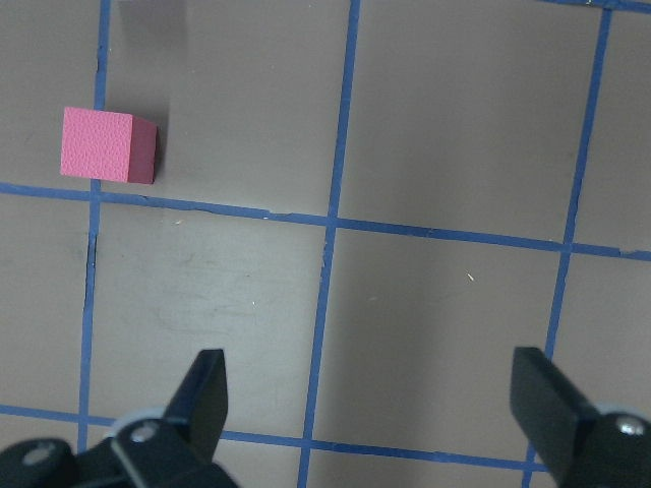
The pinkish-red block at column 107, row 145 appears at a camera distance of 40.4 cm.
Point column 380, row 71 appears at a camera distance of 45.7 cm.
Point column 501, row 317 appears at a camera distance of 49.6 cm.
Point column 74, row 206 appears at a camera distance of 46.9 cm.
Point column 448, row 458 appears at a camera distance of 51.8 cm.
